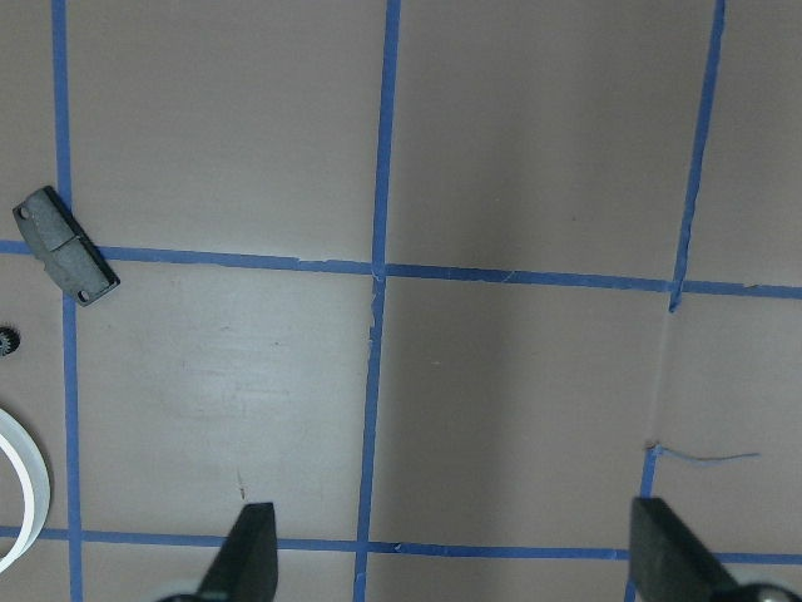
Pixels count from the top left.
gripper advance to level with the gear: 11.4 inches
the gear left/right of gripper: Left
